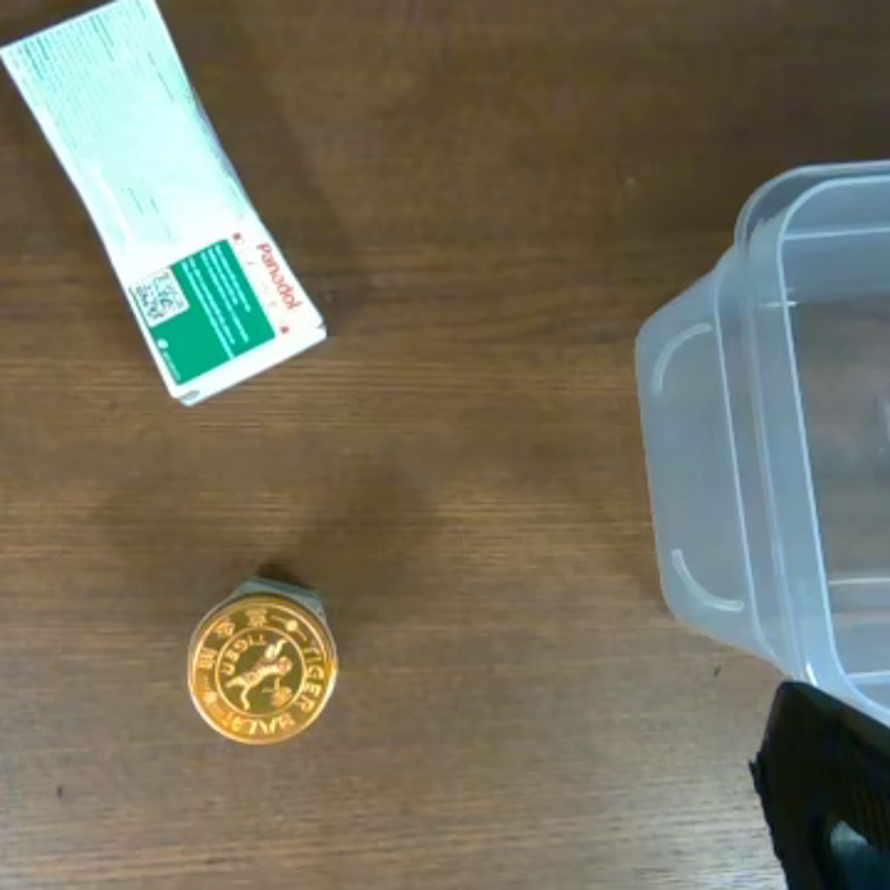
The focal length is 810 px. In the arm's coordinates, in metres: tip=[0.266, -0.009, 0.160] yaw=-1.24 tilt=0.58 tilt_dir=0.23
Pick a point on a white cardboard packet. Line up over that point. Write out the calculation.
White cardboard packet: at (221, 307)
Going straight down, the gripper lands at: (342, 609)
Error right in the picture ≈ -0.038 m
Error up in the picture ≈ 0.091 m
Picture right, in the arm's axes = (cos(yaw), sin(yaw)) = (cos(-1.24), sin(-1.24)) = (0.325, -0.946)
Picture up, in the arm's axes = (-sin(yaw), cos(yaw)) = (0.946, 0.325)
Move = error right × picture right + error up × picture up = -0.038 × (0.325, -0.946) + 0.091 × (0.946, 0.325) = (0.074, 0.066) m
Goal = tip + move = (0.266, -0.009) + (0.074, 0.066) = (0.340, 0.057) m
Distance to move = √(0.074² + 0.066²) = 0.099 m
Lined up to begin with (within 0.02 m)? 0.099 ≥ 0.02, so no
